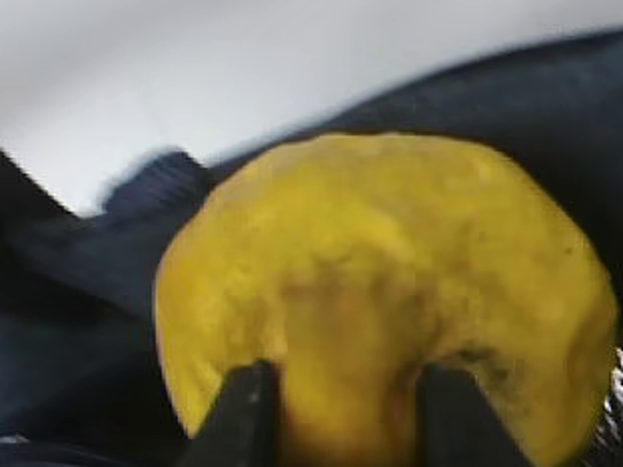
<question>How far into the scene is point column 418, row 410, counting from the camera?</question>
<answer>approximately 105mm</answer>
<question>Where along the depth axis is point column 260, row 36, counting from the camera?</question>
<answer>approximately 427mm</answer>
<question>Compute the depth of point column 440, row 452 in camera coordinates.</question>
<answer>approximately 94mm</answer>
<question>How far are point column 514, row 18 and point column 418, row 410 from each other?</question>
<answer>approximately 307mm</answer>
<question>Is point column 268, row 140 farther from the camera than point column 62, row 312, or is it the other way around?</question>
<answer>point column 268, row 140</answer>
